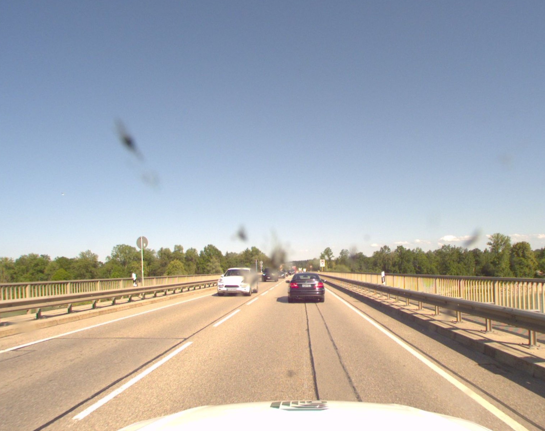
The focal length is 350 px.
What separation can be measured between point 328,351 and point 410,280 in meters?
10.4

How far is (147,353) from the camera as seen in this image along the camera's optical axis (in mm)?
6189

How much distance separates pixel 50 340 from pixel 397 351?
7276 millimetres

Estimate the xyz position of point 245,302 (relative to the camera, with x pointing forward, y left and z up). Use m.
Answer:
(15.87, 1.24, -3.99)

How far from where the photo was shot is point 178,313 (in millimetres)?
11986

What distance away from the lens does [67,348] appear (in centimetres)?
671

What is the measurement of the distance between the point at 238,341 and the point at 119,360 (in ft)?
7.47

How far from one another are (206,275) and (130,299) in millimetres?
16515

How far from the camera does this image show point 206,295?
800 inches

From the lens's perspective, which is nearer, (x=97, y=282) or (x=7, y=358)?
(x=7, y=358)

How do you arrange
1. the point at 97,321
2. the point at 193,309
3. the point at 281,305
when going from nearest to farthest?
the point at 97,321, the point at 193,309, the point at 281,305

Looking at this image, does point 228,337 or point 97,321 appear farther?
point 97,321

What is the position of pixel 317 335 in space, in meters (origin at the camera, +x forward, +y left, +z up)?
(7.38, -1.01, -2.63)

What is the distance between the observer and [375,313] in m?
10.9

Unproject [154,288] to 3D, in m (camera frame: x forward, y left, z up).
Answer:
(16.86, 5.69, -3.54)

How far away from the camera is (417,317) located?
904cm

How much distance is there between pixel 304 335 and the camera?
739 centimetres

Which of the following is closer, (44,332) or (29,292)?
(44,332)

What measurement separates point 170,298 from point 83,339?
10741mm

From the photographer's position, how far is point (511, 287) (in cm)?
763

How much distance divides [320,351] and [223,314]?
6076 mm

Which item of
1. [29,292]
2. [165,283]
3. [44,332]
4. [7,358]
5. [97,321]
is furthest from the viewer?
[165,283]

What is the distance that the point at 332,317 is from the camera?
1029cm
